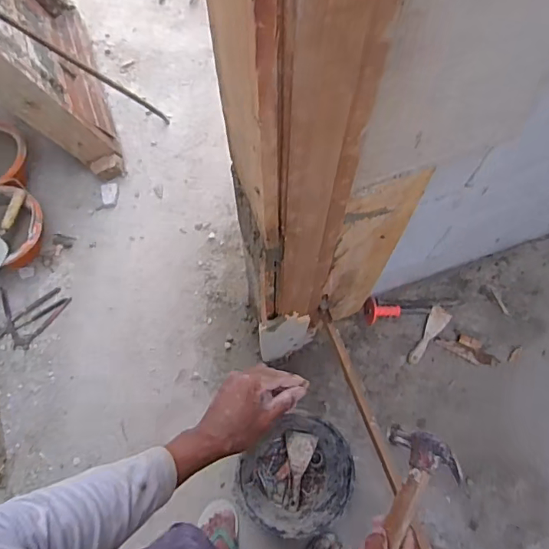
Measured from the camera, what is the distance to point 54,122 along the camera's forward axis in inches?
65.43

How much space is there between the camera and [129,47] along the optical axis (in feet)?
6.283

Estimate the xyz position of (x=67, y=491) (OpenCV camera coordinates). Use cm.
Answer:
(-19.7, 20.6, 47.2)

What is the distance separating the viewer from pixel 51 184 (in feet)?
5.379

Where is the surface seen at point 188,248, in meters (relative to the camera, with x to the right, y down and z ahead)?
(-0.278, -0.083, 1.608)

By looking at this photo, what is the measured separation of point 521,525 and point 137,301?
4.125ft

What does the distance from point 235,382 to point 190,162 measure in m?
1.253

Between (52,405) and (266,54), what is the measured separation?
51.91 inches

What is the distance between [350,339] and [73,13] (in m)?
1.526

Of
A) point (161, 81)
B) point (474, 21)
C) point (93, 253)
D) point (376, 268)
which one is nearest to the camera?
point (474, 21)

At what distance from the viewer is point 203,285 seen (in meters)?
1.573

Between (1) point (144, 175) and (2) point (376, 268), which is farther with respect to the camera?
(1) point (144, 175)

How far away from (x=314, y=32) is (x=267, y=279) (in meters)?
0.547

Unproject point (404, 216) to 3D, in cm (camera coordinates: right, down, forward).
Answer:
(24.1, -10.7, 92.2)

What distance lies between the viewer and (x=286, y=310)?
3.574 feet

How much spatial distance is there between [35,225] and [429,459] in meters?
1.289

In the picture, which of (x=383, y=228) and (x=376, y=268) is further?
(x=376, y=268)

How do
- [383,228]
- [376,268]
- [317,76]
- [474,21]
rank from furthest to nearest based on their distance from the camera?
[376,268] → [383,228] → [474,21] → [317,76]

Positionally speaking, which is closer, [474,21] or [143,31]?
[474,21]

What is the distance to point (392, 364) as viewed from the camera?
1.506 m

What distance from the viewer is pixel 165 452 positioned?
1.795 ft

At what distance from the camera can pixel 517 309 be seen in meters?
1.578

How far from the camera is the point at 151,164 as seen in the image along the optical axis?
1722 millimetres
